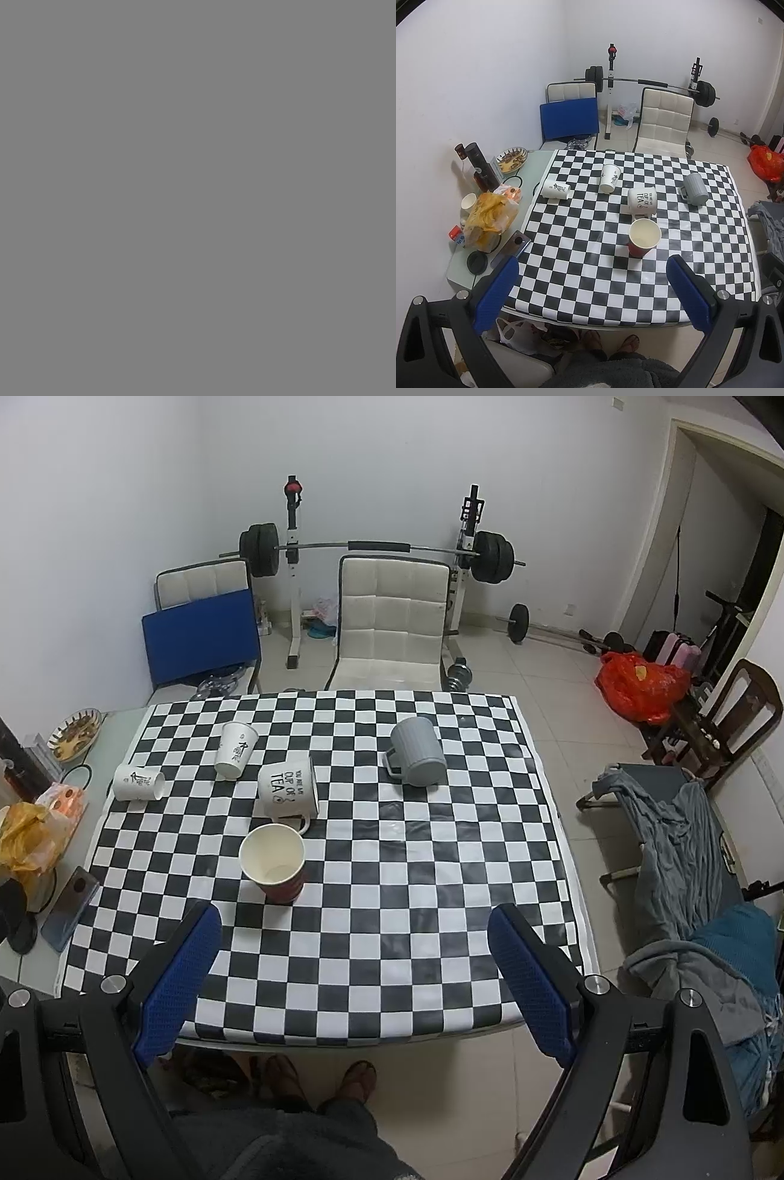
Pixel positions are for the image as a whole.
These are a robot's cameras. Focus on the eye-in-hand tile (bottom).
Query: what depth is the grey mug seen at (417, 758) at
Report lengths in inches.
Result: 25.0 inches.
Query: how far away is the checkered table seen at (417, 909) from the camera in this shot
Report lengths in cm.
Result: Close to 54.7 centimetres.
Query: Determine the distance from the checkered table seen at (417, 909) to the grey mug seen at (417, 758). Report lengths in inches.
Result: Just about 9.8 inches.
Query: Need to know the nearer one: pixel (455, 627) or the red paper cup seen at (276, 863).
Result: Closer: the red paper cup seen at (276, 863)
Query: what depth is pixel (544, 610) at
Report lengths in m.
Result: Looks like 2.504 metres.
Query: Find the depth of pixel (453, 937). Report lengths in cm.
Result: Approximately 52.6 centimetres.
